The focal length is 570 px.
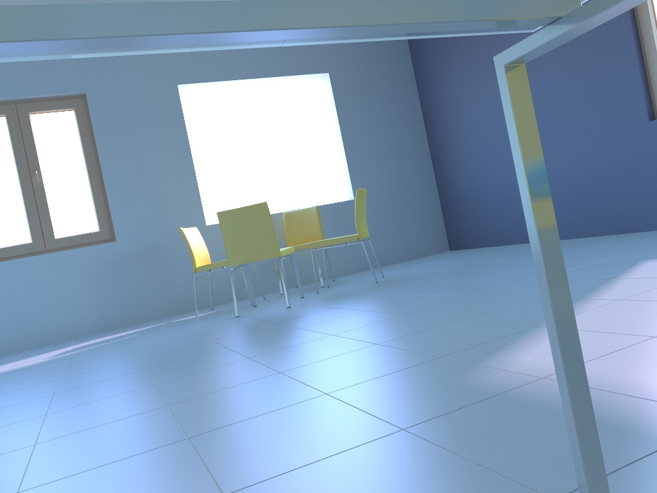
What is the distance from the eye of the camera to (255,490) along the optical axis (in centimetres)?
95

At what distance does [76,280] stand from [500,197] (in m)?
3.69

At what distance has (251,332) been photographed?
2874mm

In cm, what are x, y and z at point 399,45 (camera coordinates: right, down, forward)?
(74, -209, 592)

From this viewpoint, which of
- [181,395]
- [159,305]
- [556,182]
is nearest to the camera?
[181,395]

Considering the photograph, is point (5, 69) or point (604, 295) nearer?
point (604, 295)

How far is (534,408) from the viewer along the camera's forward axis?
1.06 m

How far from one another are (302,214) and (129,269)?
155cm

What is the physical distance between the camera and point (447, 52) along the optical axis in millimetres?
5407

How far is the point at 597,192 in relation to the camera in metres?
4.16

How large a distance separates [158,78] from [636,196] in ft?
12.8

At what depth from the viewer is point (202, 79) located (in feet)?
16.7

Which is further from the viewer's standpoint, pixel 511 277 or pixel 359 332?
pixel 511 277

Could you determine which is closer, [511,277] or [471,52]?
[511,277]

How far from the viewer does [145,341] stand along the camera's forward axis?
3385mm

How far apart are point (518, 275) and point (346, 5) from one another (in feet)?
8.92

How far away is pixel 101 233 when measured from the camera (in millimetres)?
4747

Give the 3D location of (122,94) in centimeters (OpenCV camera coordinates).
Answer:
(-175, -129, 483)

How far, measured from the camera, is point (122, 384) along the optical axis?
2.15m

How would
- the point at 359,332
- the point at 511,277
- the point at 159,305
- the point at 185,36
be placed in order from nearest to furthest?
the point at 185,36, the point at 359,332, the point at 511,277, the point at 159,305

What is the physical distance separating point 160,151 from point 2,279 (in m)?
1.60

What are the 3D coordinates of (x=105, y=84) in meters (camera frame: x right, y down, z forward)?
(-1.88, -1.36, 4.79)

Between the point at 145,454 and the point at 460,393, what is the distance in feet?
2.30
